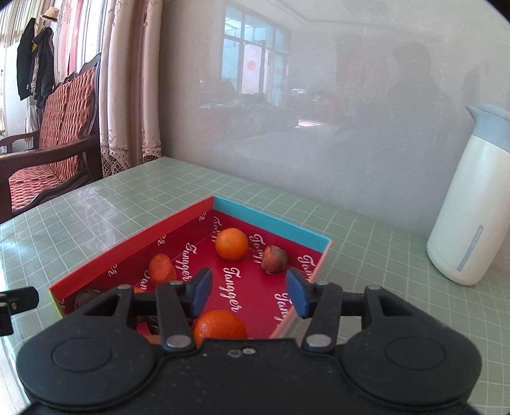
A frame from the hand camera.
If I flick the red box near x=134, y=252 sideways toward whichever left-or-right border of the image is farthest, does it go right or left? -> right
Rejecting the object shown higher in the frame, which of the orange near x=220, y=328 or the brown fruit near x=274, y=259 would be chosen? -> the orange
